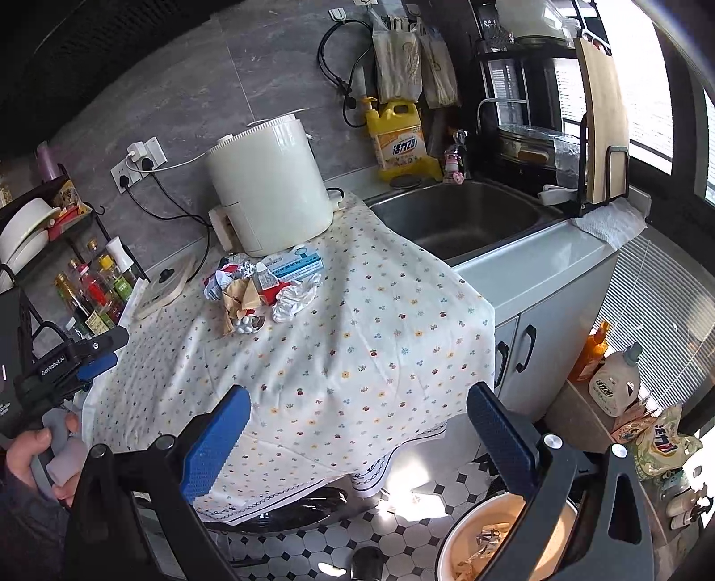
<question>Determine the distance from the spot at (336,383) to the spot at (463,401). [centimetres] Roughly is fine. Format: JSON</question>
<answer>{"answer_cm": 20}</answer>
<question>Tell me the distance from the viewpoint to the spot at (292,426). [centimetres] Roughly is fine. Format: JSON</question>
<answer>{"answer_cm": 29}</answer>
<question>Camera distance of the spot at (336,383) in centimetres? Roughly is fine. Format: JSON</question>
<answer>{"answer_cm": 28}</answer>
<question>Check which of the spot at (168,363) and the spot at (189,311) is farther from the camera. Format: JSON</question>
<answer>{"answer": "spot at (189,311)"}</answer>
